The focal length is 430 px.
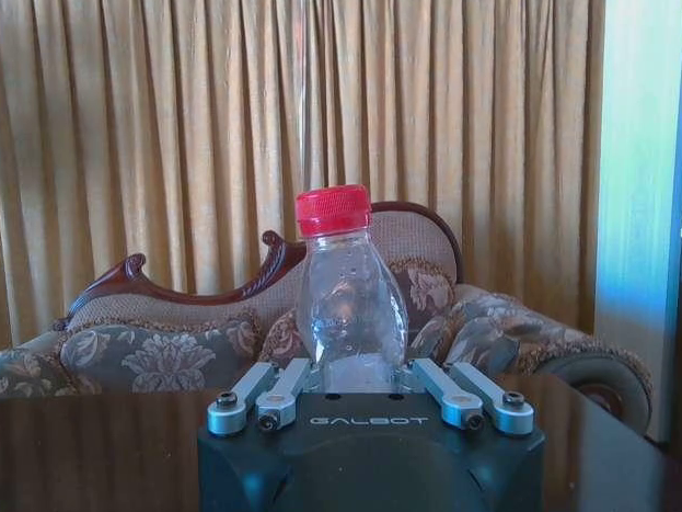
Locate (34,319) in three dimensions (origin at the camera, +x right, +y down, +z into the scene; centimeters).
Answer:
(-164.9, 34.2, 225.3)

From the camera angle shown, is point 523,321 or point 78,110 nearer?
point 523,321

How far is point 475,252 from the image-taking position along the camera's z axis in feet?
8.016

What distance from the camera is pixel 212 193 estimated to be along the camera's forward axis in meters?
2.250

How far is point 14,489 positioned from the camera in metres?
0.412

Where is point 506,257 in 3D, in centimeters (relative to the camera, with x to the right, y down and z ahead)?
(93.9, 0.6, 244.4)

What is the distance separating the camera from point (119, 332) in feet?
4.966

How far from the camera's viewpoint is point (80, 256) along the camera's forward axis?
2.269m

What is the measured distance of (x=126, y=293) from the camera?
173.0cm

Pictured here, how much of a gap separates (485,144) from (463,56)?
48.5 centimetres

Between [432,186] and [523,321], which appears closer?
[523,321]

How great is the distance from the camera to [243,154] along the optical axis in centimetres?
224.8

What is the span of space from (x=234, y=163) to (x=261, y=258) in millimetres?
520

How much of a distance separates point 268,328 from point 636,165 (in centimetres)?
165.5

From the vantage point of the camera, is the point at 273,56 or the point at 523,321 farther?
the point at 273,56

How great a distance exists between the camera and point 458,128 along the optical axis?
2352mm

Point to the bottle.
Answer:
[349,304]

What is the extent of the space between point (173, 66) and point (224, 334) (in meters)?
1.467
